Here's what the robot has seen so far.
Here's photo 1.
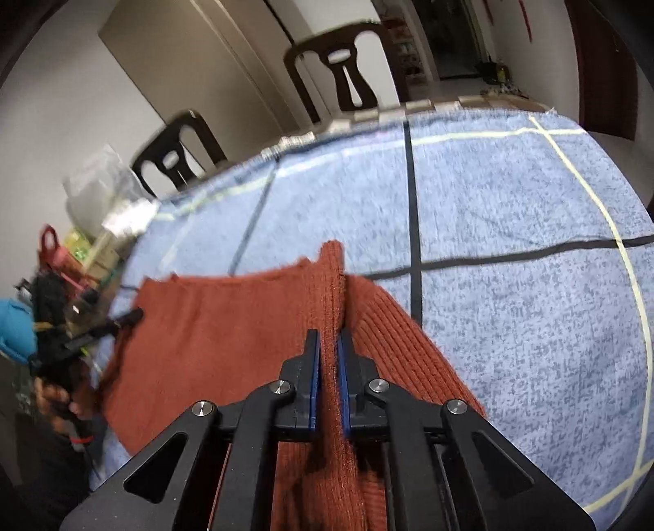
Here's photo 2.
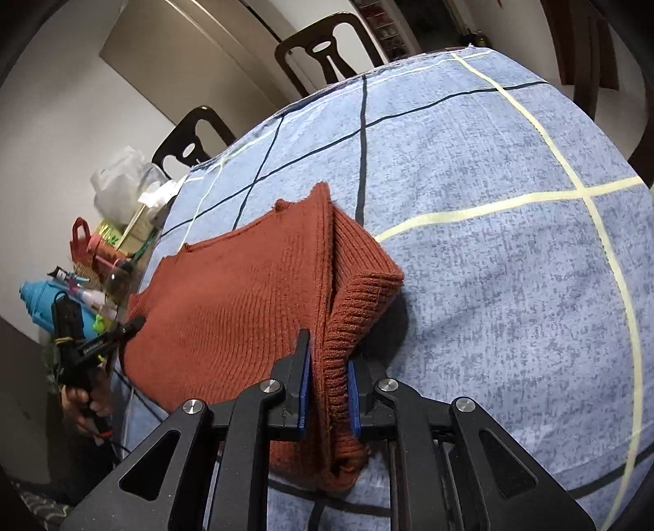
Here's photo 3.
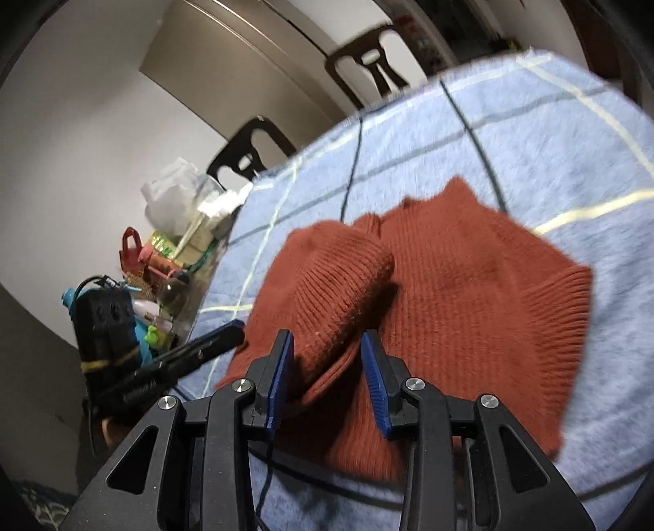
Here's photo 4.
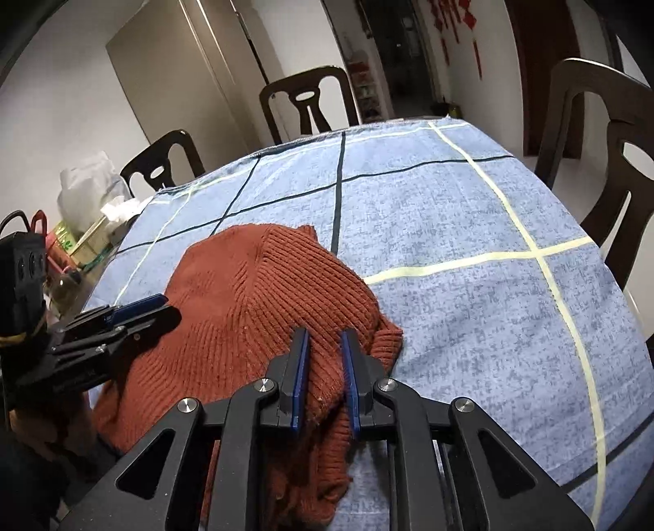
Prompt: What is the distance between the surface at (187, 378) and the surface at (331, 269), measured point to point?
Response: 106mm.

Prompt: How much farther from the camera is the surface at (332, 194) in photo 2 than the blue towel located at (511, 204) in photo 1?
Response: 69mm.

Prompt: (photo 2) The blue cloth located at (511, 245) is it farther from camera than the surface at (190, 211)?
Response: No.

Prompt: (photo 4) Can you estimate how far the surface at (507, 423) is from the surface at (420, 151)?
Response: 307mm.

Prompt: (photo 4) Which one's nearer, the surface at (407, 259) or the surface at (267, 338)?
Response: The surface at (267, 338).

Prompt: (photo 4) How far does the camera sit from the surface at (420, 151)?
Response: 280mm.

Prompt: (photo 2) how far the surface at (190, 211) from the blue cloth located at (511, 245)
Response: 483mm.

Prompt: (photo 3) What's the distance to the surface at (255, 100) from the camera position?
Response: 940mm.

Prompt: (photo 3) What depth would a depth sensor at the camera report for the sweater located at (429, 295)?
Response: 133mm.

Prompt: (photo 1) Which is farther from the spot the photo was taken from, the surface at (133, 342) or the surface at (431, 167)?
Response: The surface at (133, 342).

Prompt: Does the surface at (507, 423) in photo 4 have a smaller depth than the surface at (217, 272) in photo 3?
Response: Yes.

